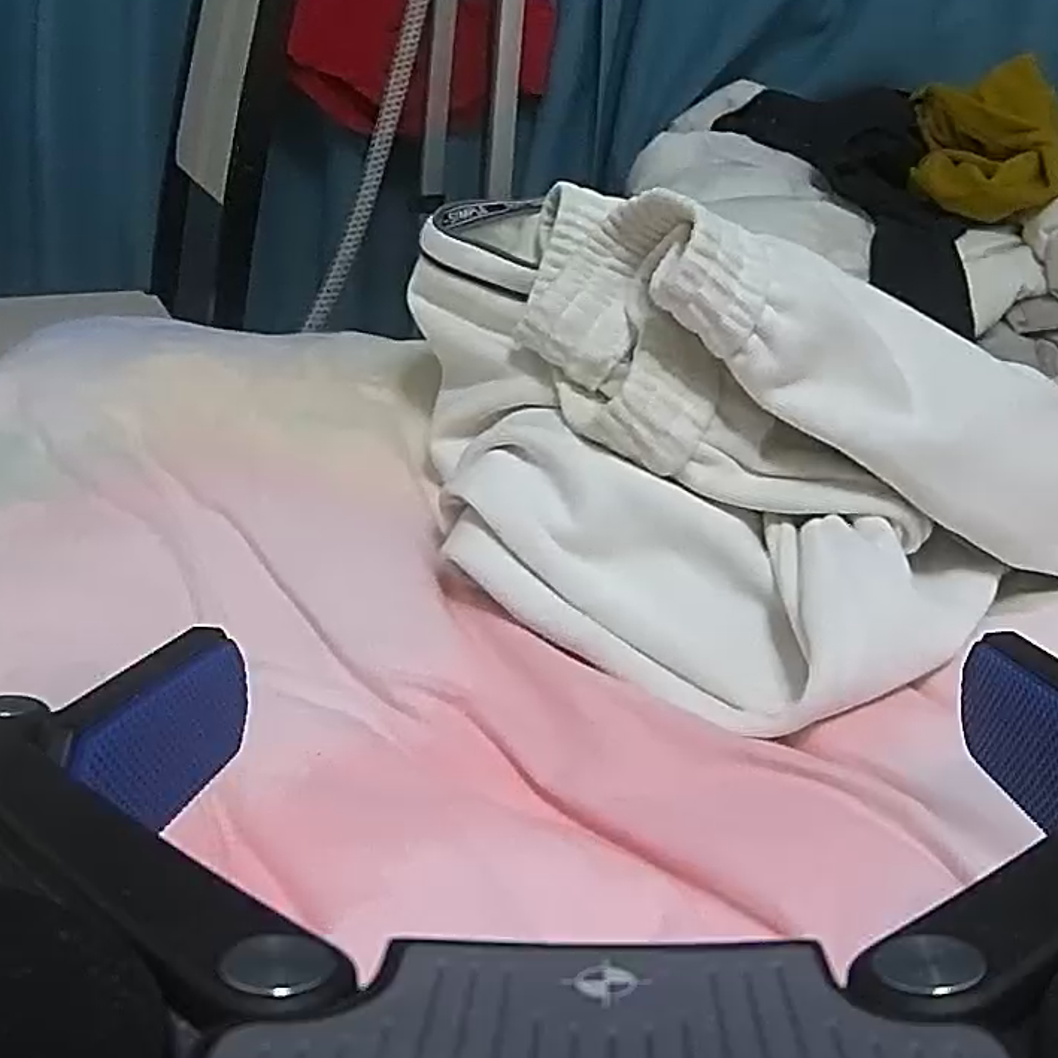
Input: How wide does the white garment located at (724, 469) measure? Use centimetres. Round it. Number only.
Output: 19
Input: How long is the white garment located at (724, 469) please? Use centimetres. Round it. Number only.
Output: 32
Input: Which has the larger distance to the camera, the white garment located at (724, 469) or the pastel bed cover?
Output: white garment
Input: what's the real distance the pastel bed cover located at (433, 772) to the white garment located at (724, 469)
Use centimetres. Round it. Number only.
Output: 18
